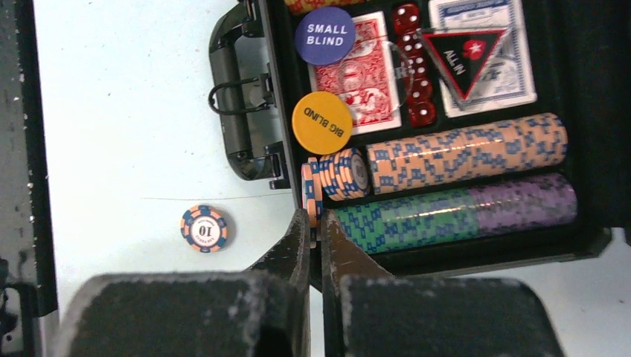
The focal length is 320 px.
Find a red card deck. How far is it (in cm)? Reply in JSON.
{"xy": [358, 74], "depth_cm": 24.6}
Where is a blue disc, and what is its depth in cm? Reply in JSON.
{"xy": [325, 36], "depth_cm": 24.2}
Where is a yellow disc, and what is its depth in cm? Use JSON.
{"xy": [321, 123], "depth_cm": 24.2}
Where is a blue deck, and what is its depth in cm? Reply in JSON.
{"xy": [512, 67], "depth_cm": 23.9}
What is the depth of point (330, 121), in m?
0.244
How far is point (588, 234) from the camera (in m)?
0.221
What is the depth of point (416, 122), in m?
0.251
